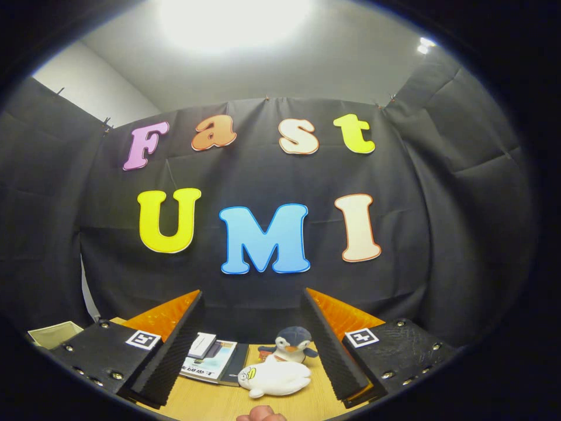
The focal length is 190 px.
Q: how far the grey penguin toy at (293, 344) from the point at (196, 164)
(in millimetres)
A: Approximately 836 millimetres
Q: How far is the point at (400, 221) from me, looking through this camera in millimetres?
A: Approximately 652 millimetres
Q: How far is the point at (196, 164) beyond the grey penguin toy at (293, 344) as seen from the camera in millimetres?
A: Approximately 401 millimetres
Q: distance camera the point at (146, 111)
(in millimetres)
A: Approximately 1622 millimetres
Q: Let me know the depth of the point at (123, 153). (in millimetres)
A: Approximately 777 millimetres
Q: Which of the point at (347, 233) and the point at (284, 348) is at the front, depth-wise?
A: The point at (284, 348)
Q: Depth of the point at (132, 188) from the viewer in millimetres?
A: Approximately 729 millimetres
